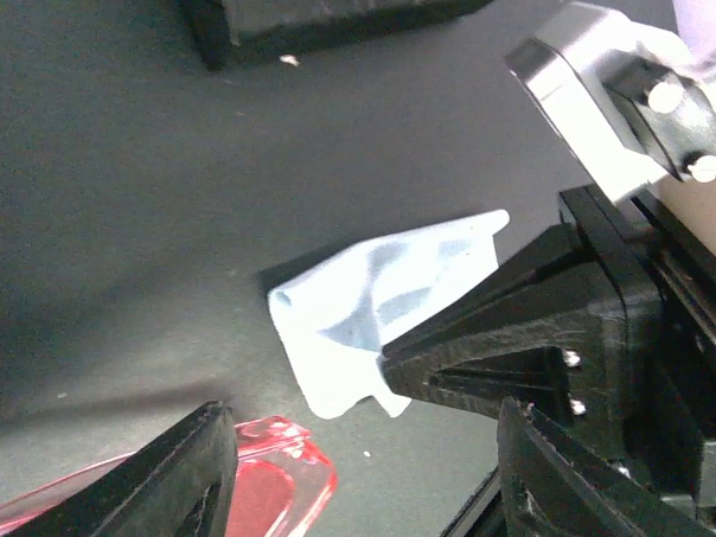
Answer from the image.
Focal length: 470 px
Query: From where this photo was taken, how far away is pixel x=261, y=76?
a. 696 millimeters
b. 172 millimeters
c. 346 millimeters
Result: b
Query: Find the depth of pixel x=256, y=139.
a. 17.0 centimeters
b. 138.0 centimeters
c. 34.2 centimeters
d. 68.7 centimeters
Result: a
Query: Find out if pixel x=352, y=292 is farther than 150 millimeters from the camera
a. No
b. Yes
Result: b
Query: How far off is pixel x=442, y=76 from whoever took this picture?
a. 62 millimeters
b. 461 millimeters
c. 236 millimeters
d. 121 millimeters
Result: c
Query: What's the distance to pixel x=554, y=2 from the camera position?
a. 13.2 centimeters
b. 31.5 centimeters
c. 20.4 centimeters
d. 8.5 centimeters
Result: b
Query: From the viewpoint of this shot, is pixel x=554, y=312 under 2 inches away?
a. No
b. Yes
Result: a
